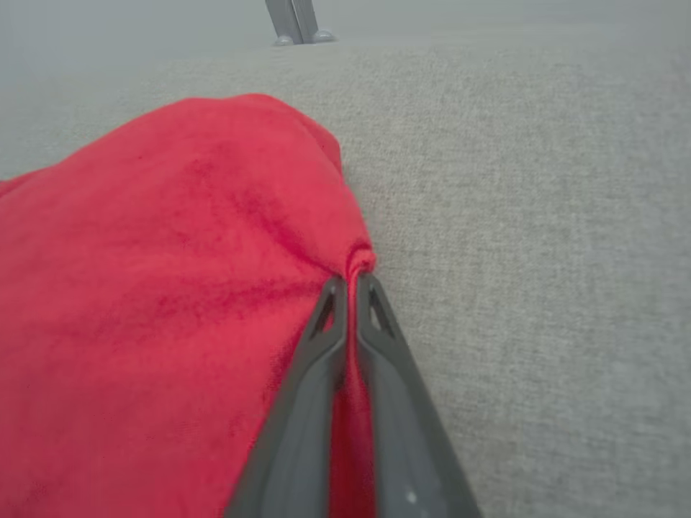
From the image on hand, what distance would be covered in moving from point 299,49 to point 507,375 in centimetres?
26.0

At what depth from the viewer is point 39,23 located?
2.121 feet

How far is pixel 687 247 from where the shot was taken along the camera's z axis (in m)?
0.115

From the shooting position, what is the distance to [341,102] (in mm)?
198

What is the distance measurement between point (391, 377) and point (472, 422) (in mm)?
47

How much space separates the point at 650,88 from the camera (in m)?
0.162

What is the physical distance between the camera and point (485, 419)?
0.099 m

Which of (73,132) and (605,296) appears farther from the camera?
(73,132)

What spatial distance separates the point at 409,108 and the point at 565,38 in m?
0.108

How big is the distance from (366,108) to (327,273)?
0.398 feet

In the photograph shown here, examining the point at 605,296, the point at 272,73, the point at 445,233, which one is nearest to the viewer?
the point at 605,296

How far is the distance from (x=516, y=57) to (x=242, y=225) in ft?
0.607

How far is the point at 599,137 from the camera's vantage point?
0.149 metres

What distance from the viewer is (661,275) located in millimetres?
112

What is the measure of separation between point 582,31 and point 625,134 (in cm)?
10.2

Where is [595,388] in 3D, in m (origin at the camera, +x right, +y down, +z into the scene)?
(0.069, 0.036, 0.098)

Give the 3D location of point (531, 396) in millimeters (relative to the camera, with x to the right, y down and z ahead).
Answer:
(52, 39, 100)

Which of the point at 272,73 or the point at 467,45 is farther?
the point at 272,73

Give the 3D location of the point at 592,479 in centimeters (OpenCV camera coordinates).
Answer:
(6.2, 5.5, 8.7)

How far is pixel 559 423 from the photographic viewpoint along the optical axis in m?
0.095

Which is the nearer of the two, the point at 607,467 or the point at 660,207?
the point at 607,467

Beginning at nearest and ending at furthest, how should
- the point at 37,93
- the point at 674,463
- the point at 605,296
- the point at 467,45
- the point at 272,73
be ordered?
the point at 674,463
the point at 605,296
the point at 467,45
the point at 272,73
the point at 37,93

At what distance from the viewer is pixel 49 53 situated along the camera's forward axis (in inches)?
27.75
